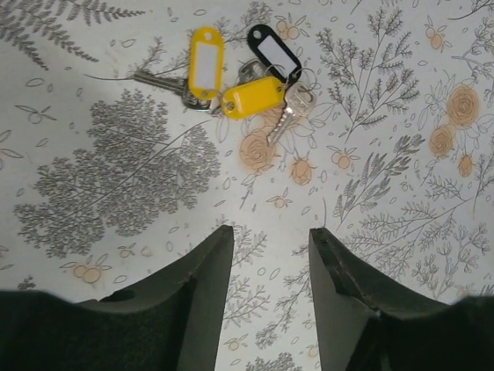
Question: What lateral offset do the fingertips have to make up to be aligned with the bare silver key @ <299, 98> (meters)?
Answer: right by 0.021 m

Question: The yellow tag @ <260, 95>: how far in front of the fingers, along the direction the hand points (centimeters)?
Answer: 12.8 cm

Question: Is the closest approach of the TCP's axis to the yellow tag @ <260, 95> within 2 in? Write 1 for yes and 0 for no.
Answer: 1

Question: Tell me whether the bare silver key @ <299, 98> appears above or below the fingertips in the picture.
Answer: above

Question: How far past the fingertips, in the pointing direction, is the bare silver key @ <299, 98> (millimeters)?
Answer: 137 mm

